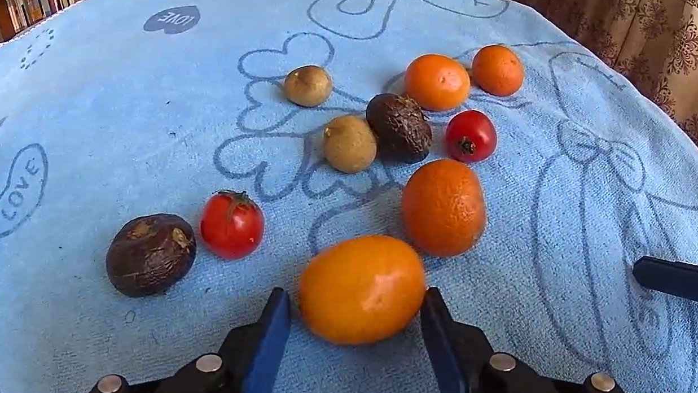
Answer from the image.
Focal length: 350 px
Measured across, the oval orange fruit located at (364, 287) comes to 4.3 centimeters.
In the real scene, the wrinkled dark brown avocado located at (154, 249) and the oval orange fruit located at (364, 287) are separated by 7.6 centimeters, point to point.
